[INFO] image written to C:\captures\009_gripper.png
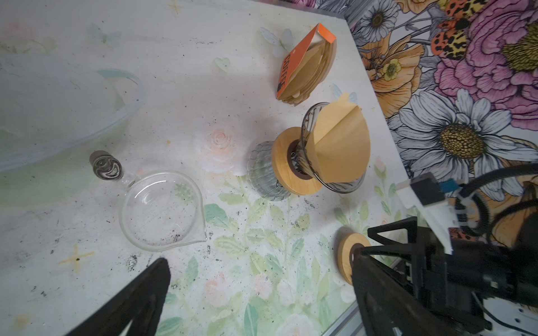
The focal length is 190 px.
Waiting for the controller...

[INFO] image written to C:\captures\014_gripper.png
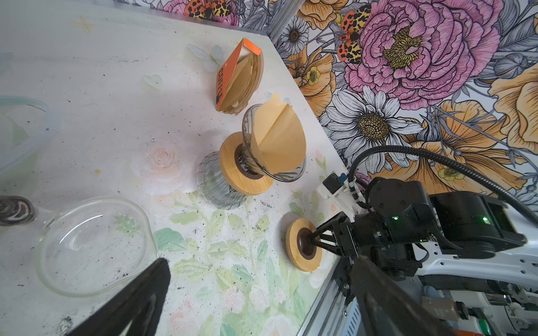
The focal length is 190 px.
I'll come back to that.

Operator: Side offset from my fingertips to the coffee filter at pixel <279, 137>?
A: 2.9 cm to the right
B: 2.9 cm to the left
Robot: A: 2.9 cm to the right
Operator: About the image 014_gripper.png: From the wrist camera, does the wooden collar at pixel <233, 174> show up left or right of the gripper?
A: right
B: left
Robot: B: left
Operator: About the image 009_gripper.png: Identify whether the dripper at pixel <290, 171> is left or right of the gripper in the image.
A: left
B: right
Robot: B: right
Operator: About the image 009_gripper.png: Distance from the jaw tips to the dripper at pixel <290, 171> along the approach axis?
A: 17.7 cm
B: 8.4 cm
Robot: A: 17.7 cm
